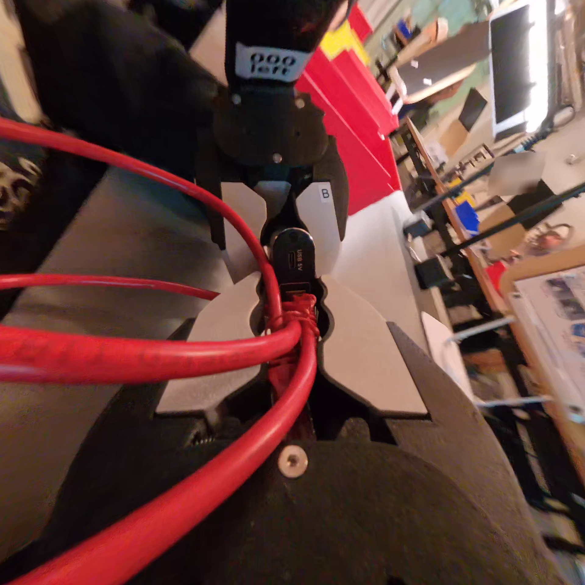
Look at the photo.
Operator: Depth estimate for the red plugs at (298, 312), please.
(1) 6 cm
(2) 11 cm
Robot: (2) 11 cm
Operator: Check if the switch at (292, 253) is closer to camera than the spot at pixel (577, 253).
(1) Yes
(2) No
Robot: (1) Yes
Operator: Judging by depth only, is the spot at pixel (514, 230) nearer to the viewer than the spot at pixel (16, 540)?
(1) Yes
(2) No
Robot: (2) No
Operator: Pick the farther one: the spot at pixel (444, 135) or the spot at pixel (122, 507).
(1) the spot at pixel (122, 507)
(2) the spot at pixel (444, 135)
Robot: (2) the spot at pixel (444, 135)
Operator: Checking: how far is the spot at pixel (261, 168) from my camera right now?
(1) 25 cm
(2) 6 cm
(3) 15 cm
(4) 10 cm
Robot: (3) 15 cm
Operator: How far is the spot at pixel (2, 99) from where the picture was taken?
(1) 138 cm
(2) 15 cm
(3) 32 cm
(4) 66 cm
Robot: (2) 15 cm
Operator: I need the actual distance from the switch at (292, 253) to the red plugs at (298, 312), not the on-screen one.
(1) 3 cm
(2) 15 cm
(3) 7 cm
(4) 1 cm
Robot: (1) 3 cm
